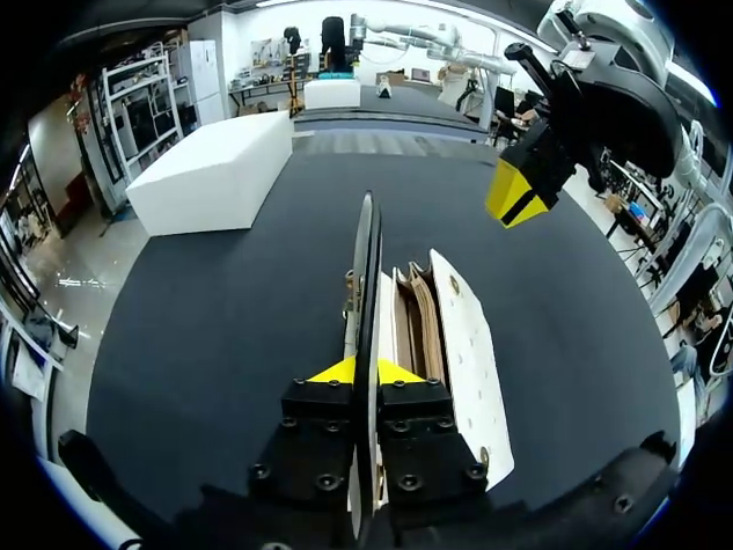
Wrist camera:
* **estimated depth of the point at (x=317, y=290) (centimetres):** 35.2
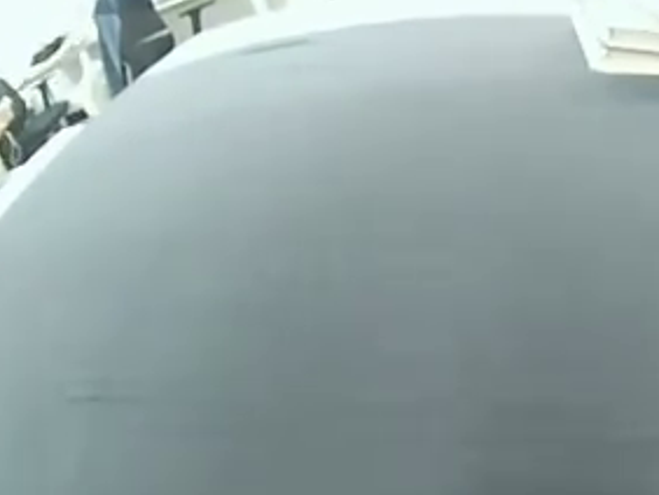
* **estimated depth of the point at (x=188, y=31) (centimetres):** 266.4
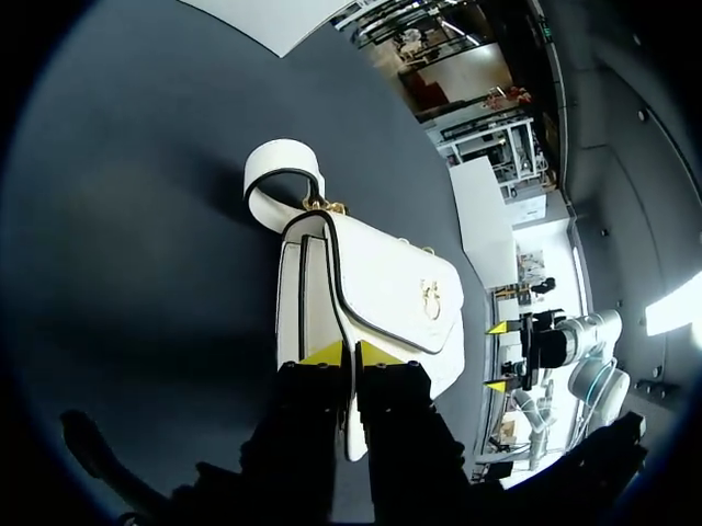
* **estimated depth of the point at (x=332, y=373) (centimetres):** 7.9
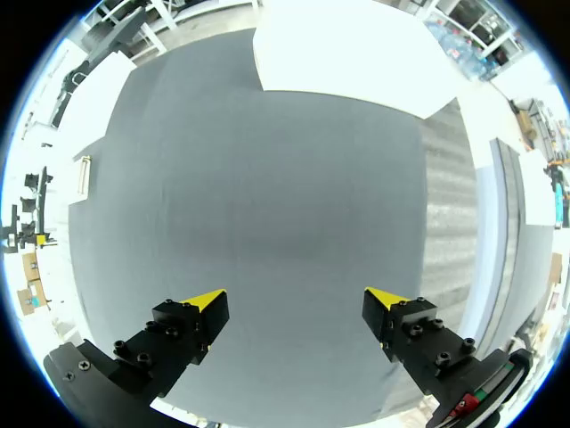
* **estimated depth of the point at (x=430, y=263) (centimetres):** 32.4
